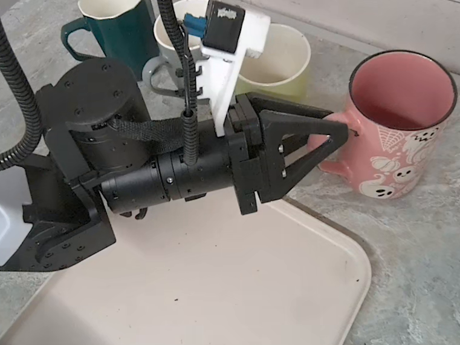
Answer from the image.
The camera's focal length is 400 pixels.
Taking the beige tray near (212, 284) as the fixed target, in which direction, right or left, must the pink mug travel within the frame? Answer: left
Starting at the beige tray near (212, 284) in the picture, would you move down or up to reach the pink mug? Answer: up
Based on the photo, is the pink mug too wide to grip with fingers that open to 13 centimeters? Answer: no
